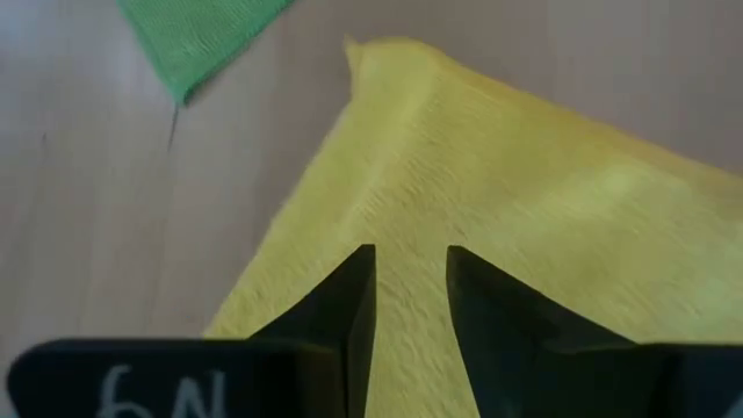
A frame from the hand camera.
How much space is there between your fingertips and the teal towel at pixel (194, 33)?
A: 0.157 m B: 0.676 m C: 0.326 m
A
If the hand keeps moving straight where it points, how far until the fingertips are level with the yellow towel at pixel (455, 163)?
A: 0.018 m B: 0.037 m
B
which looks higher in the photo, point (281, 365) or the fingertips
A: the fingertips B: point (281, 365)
A
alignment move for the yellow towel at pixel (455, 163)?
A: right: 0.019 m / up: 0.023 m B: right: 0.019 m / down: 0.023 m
A
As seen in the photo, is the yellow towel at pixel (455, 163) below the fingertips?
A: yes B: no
B
